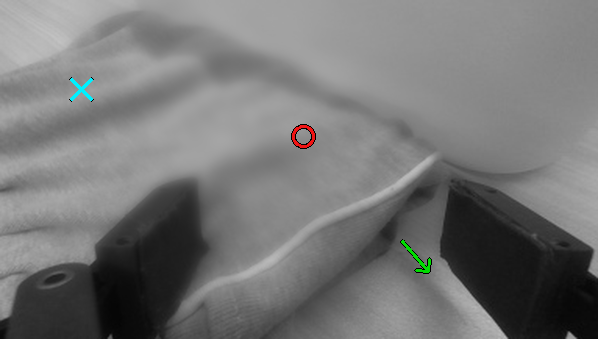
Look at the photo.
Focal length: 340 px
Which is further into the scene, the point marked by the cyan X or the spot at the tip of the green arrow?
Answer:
The point marked by the cyan X
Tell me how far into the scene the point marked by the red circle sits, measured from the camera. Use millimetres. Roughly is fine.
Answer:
138 millimetres
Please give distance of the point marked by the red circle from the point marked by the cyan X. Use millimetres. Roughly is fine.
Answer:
127 millimetres
